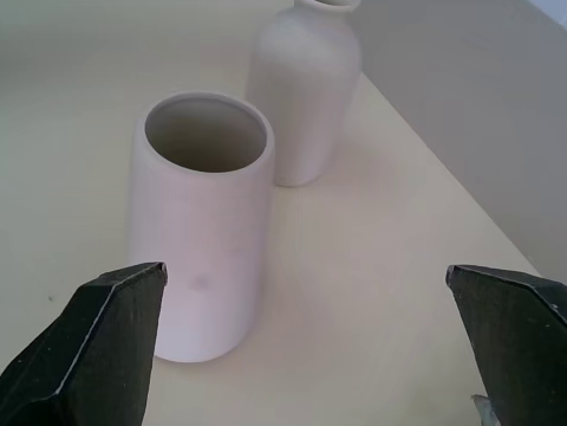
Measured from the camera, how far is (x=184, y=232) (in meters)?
0.19

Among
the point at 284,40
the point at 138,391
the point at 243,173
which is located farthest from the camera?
the point at 284,40

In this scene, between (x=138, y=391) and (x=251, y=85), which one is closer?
(x=138, y=391)

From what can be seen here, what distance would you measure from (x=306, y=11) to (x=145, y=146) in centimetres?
16.4

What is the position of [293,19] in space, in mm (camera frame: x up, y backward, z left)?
(122, -298, -6)

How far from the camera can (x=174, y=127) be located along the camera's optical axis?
0.709ft

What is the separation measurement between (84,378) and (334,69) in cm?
28.6

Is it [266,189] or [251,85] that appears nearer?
[266,189]

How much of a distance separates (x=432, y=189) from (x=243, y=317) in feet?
0.80

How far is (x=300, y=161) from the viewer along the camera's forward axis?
363mm

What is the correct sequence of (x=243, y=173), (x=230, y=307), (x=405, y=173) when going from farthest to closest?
(x=405, y=173), (x=230, y=307), (x=243, y=173)

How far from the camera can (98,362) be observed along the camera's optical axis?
65mm

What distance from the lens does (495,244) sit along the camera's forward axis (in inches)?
15.78

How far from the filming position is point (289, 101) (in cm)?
32.1

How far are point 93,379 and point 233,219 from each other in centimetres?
13.6

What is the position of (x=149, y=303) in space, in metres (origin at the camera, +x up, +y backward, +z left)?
(-0.018, -0.092, 0.027)

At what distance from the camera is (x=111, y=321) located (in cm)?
7.0

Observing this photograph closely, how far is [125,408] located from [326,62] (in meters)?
0.27

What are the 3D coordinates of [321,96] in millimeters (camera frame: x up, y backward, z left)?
(79, -323, -26)

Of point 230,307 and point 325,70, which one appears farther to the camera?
point 325,70

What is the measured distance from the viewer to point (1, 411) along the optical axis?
5.4cm

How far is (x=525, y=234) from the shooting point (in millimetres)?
416

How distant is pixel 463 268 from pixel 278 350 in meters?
0.20
